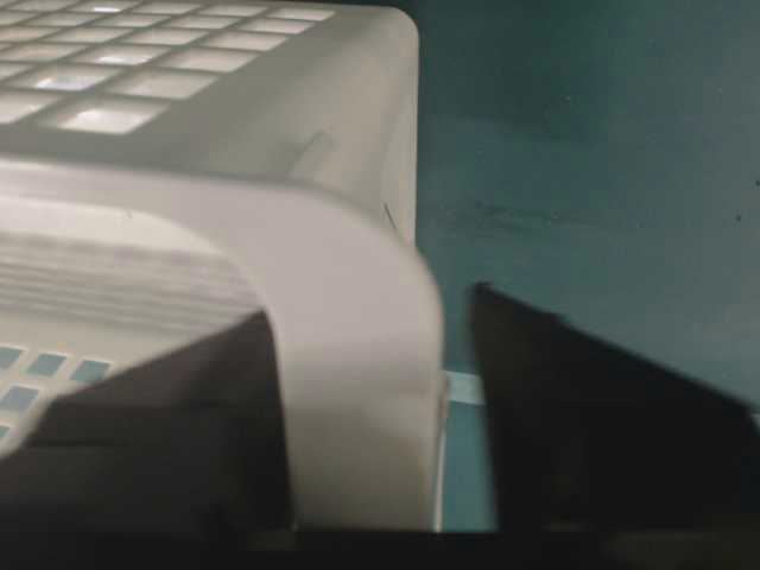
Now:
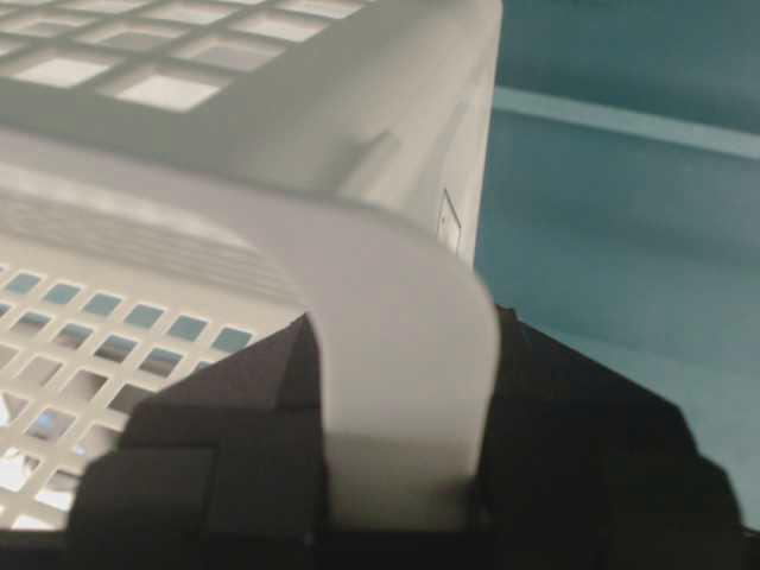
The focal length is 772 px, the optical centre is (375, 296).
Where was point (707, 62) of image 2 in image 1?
[668, 329]
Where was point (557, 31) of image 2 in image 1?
hidden
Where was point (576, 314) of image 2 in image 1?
out of view
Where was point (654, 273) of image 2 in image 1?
out of view
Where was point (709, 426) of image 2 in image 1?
out of view
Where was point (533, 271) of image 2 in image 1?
out of view
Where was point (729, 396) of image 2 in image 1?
out of view
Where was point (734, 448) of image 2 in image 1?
out of view
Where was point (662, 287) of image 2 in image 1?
out of view
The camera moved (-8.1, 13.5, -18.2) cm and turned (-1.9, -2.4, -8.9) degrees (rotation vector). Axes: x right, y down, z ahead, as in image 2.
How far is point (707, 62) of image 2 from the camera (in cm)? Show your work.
In image 1: (668, 329)
Lens distortion: small
Without the rotation = (668, 329) rotated by (1.9, 2.4, 8.9) degrees = (698, 352)
Parallax in y = 352 − 62 = 290 px
Pixels from centre = 352 − 296 = 56 px
Depth = (focal length × move down − pixels from centre × move ahead) ÷ parallax = (772 × 13.5 − 56 × (-18.2)) ÷ 290 = (10422 − (-1019.2)) ÷ 290 = 11441.2 ÷ 290 = 39.5 cm
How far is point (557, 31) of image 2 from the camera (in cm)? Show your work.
In image 1: hidden, so can't triangulate
Estimated depth ≈ 41.3 cm
